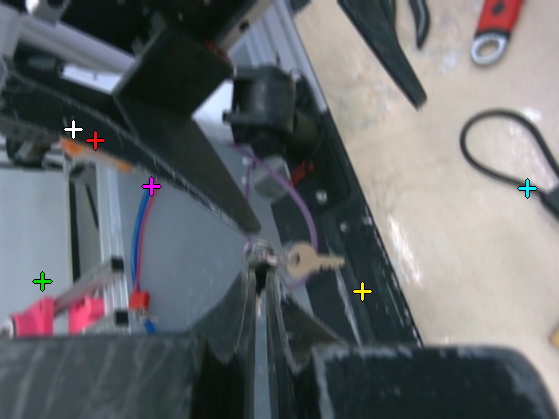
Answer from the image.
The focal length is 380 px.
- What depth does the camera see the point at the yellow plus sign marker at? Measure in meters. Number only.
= 0.431
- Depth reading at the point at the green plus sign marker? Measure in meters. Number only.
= 2.384
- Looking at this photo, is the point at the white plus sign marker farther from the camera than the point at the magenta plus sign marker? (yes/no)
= no
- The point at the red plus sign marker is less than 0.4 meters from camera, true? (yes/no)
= yes
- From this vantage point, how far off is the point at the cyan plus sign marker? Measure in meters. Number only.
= 0.348
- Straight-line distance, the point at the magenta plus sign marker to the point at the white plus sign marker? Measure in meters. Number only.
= 0.595
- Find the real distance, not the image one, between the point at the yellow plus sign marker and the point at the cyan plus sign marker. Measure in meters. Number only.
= 0.190
